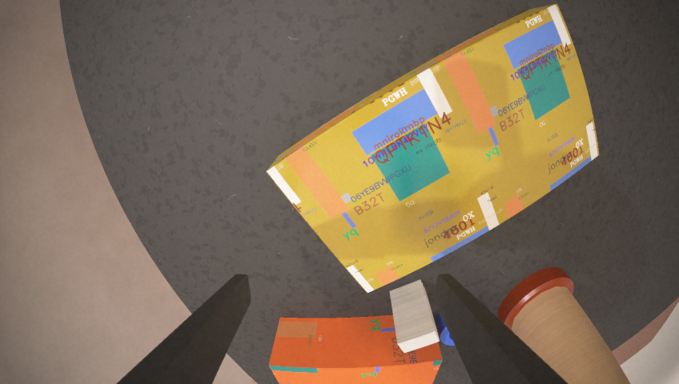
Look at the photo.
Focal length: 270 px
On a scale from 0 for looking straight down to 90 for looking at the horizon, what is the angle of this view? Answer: About 25 deg
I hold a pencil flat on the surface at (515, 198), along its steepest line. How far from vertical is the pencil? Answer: About 90 deg
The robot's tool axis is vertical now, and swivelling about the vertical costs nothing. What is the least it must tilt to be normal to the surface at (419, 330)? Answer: About 90 deg
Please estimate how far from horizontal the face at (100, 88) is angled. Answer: About 0 deg
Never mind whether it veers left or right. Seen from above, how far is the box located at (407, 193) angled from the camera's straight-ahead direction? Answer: About 53 deg
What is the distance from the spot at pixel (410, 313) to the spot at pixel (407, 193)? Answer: About 9.9 cm
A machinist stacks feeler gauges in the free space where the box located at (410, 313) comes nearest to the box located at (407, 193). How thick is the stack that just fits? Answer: About 3.5 cm
